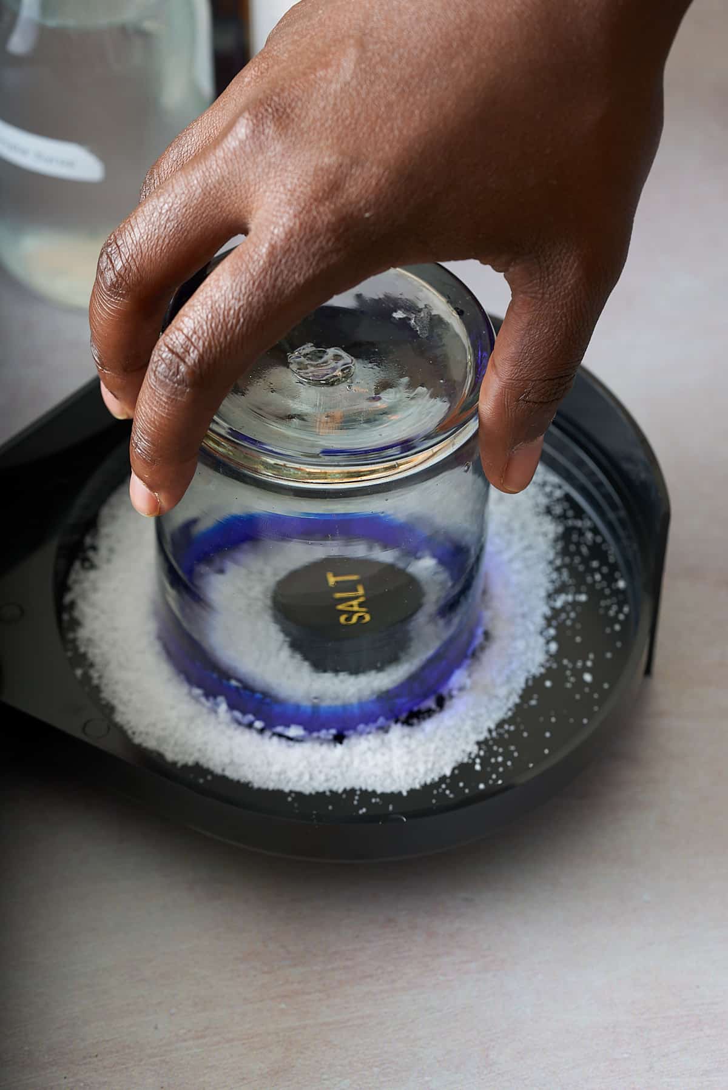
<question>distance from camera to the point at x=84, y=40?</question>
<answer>The point at x=84, y=40 lies at roughly 518 mm from the camera.</answer>
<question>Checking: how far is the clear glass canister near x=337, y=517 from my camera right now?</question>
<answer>The clear glass canister near x=337, y=517 has a depth from the camera of 412 mm.</answer>
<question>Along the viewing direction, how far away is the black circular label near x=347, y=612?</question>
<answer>The black circular label near x=347, y=612 sits 425 mm from the camera.</answer>
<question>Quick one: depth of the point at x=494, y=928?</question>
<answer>The distance between the lens and the point at x=494, y=928 is 421 mm.</answer>
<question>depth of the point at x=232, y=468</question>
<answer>From the lens, the point at x=232, y=468 is about 409 mm away.</answer>
